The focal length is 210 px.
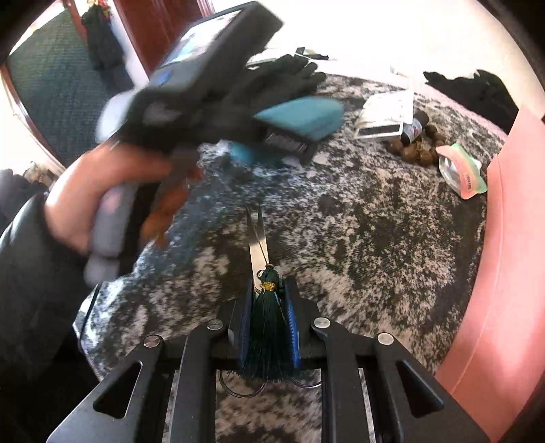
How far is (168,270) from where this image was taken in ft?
0.574

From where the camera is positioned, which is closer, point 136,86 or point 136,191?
point 136,191

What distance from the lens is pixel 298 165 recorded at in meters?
0.212

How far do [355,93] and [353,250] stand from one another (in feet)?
0.972

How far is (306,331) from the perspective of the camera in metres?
0.074

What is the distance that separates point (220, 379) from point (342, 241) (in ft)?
0.462

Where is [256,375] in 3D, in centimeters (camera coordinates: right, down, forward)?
(-0.5, 7.2, 8.5)

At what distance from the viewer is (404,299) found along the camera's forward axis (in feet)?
0.408

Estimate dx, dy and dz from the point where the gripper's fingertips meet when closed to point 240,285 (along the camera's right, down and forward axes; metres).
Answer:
(-0.022, 0.006, 0.027)

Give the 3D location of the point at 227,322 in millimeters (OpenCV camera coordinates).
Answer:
(-16, 38, 80)

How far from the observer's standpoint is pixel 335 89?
0.983 feet

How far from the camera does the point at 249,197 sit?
0.200 m

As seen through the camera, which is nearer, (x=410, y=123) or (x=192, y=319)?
(x=192, y=319)

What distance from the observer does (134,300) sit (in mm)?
165

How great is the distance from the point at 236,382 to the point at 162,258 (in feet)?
0.427

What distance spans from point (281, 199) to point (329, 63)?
0.499 m

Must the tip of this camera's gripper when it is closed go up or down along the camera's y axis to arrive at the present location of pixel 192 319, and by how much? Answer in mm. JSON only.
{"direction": "down", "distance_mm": 34}

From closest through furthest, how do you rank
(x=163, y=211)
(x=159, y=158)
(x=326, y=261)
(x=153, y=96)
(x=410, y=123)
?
(x=153, y=96)
(x=159, y=158)
(x=163, y=211)
(x=326, y=261)
(x=410, y=123)

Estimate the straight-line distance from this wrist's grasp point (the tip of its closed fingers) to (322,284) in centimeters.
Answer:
4.1

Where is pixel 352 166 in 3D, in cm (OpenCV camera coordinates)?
(8.8, -6.7, 19.8)

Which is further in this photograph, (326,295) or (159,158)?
(326,295)

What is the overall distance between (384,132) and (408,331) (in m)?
0.202

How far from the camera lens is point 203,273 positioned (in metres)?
0.168

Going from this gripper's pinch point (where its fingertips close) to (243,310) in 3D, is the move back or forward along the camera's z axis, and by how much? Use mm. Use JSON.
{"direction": "back", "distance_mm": 41}

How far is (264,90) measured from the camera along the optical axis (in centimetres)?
27.3

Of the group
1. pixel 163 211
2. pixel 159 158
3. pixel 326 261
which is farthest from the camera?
pixel 326 261

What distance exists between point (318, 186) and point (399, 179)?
0.291ft
